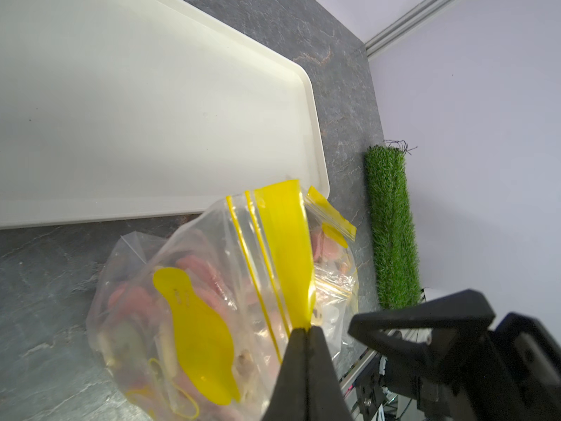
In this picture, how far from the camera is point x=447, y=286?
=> Looks like 63.9 centimetres.
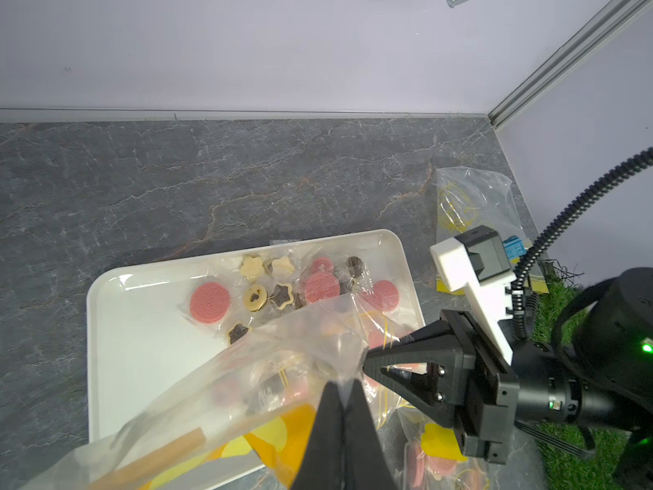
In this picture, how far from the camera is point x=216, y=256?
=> Looks like 34.4 centimetres.
